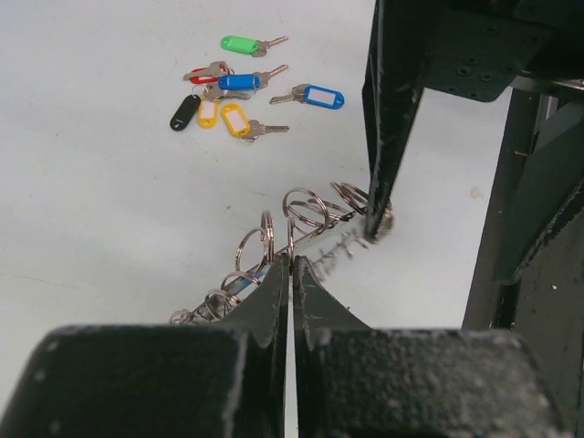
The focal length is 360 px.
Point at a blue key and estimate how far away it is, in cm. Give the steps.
Location: (230, 81)
Opposite edges: (217, 83), (259, 81)
Apparent size = √((259 - 217)² + (83 - 81)²) = 42 px
Physical size ≈ 4.9 cm
Depth = focal length · physical size / apparent size = 360 · 4.9 / 42 = 42.0 cm
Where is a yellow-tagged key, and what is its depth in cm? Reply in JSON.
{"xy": [235, 120], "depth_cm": 39.7}
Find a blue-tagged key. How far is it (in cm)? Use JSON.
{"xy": [305, 93], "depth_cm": 41.3}
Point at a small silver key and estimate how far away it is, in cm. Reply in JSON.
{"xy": [262, 45], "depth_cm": 44.1}
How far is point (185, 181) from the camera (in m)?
0.37
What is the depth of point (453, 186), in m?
0.37
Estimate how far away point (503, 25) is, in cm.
12.4
